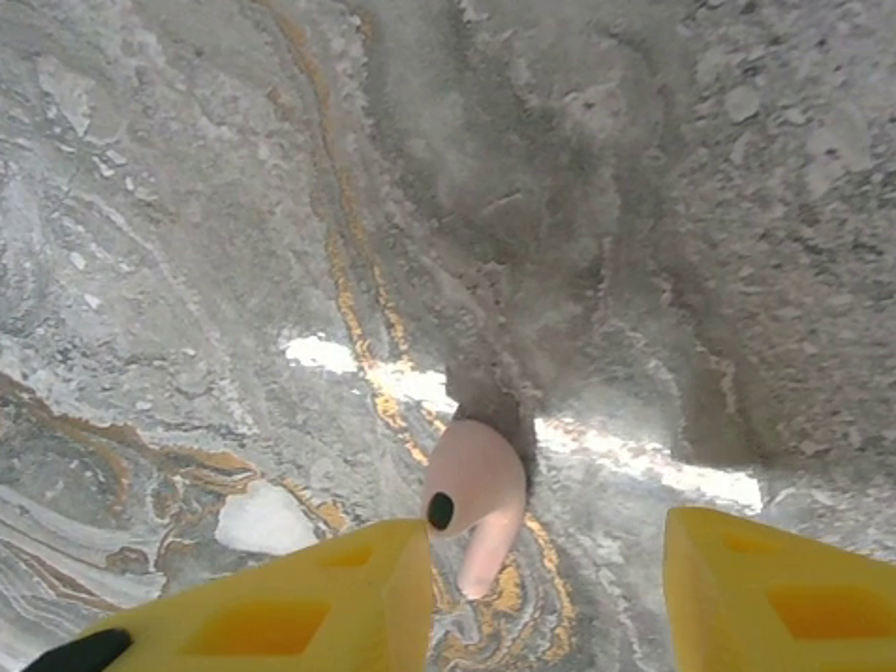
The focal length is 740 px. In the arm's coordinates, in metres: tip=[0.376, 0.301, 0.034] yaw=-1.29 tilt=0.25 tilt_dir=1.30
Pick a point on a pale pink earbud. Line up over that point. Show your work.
Pale pink earbud: at (474, 485)
Where the gripper would land: (569, 473)
Gap right in the image ≈ -0.011 m
Gap up in the image ≈ 0.005 m
Image right, in the arm's axes = (cos(yaw), sin(yaw)) = (cos(-1.29), sin(-1.29)) = (0.277, -0.961)
Image up, in the arm's axes = (-sin(yaw), cos(yaw)) = (0.961, 0.277)
Move = gap right * image right + gap up * image up = -0.011 * (0.277, -0.961) + 0.005 * (0.961, 0.277) = (0.002, 0.012) m
Goal = tip + move = (0.376, 0.301) + (0.002, 0.012) = (0.378, 0.313) m
Length of the move = sqrt(0.002^2 + 0.012^2) = 0.012 m
Lined up already (within 0.02 m)? 0.012 < 0.02, so yes
